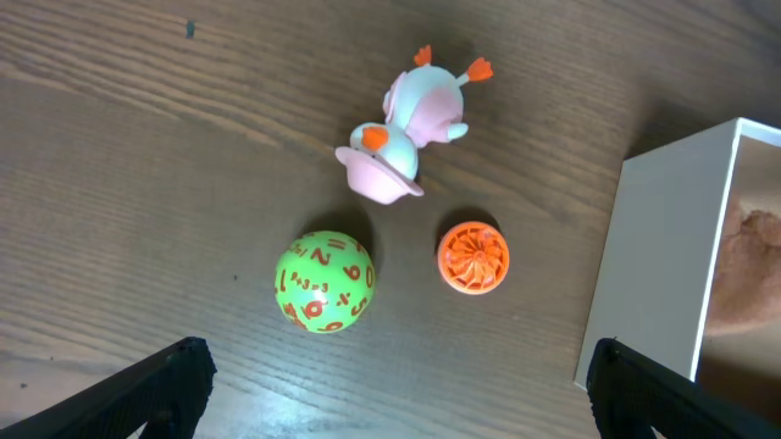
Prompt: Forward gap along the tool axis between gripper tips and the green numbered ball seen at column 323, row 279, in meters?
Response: 0.121m ahead.

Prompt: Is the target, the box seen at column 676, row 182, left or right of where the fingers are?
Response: It's right for the box seen at column 676, row 182.

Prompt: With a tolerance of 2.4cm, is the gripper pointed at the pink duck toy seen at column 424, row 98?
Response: nope

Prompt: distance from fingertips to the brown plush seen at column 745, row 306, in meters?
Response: 0.287m away.

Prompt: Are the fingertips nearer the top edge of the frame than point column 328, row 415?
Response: Yep.

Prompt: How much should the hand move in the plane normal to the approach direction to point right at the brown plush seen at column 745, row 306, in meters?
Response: Go 0.234m to the right and 0.094m down.

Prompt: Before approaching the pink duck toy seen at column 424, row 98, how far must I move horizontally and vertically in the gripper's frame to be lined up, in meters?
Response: Shift 0.021m to the right and 0.028m up.

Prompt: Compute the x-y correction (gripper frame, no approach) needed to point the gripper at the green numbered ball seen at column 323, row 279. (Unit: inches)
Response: You'd move 1.6in to the left and 2.4in down.

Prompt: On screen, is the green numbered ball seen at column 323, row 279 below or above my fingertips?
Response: The green numbered ball seen at column 323, row 279 appears above the fingertips in the camera image.

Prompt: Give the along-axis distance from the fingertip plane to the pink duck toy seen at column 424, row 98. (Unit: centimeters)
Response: 20.5cm more.

